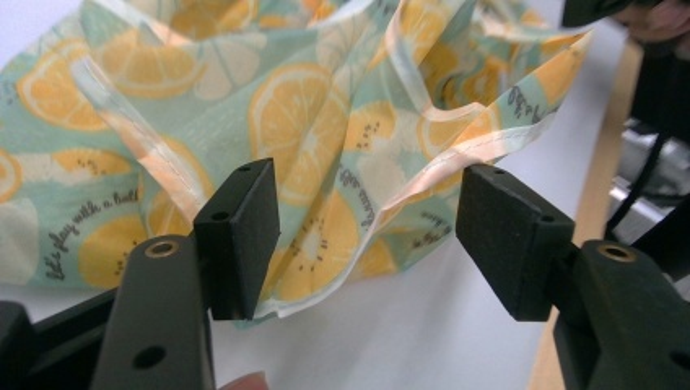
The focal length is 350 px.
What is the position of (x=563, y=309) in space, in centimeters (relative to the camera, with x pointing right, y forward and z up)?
(4.5, 7.3, -2.4)

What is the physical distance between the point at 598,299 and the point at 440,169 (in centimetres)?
7.0

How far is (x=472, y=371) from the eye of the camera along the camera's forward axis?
16.2 cm

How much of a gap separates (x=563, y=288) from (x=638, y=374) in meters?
0.03

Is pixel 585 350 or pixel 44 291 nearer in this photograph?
pixel 585 350

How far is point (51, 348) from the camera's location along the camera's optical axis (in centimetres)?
6.2

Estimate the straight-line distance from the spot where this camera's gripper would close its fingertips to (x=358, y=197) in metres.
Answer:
0.04

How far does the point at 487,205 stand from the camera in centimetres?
9.4

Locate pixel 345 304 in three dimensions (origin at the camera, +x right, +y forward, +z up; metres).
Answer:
(0.000, 0.166, -0.052)

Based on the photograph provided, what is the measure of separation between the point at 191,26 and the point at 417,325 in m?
0.20

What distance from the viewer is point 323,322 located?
0.521ft

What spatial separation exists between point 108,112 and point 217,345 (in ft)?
0.33

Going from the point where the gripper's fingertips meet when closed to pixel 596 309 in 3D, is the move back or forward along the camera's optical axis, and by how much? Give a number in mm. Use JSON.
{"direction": "back", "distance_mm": 52}

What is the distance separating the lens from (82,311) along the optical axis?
0.07 meters

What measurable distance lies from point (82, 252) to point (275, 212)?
0.267 ft

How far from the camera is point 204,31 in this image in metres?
0.20

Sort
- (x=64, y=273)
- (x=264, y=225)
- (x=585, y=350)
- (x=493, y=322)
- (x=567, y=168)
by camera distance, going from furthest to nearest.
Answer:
1. (x=567, y=168)
2. (x=493, y=322)
3. (x=64, y=273)
4. (x=264, y=225)
5. (x=585, y=350)

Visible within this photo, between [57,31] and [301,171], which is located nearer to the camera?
[301,171]

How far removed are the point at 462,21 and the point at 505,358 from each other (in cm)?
17.4

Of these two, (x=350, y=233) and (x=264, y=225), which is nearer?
(x=264, y=225)

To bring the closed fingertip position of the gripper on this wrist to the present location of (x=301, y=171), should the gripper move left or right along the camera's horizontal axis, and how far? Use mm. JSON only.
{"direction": "left", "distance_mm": 29}

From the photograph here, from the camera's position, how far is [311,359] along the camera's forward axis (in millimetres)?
149

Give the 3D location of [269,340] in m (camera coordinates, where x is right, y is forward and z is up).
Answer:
(-0.032, 0.150, -0.062)

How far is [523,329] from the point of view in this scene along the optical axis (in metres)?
0.18

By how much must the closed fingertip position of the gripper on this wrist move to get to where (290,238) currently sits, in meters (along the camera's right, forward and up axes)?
(-0.033, 0.037, -0.016)

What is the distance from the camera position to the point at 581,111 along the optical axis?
308mm

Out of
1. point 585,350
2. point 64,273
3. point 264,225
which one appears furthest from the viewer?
point 64,273
